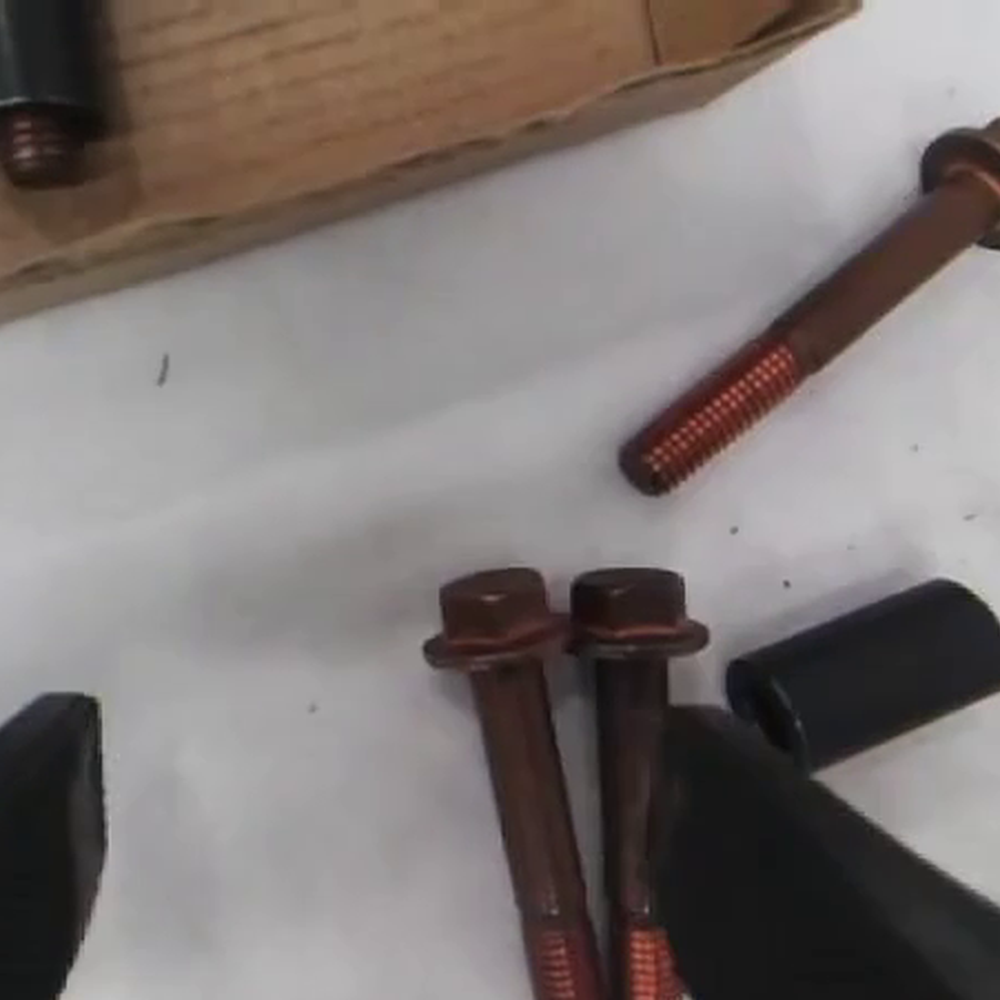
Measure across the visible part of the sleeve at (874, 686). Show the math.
Physical size ≈ 1.7 cm
Edge pixels: (845, 615), (895, 736)
Size in pixels = sqrt((895 - 845)^2 + (736 - 615)^2) = 131 px
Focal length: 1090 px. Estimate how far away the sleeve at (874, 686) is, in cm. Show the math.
Distance = focal length * physical size / size in pixels = 1090 * 1.7 / 131 = 14.1 cm
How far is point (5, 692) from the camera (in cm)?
14.4
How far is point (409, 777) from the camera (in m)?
0.153
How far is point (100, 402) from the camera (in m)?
0.146
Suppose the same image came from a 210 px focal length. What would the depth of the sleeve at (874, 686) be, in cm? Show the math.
Distance = focal length * physical size / size in pixels = 210 * 1.7 / 131 = 2.7 cm
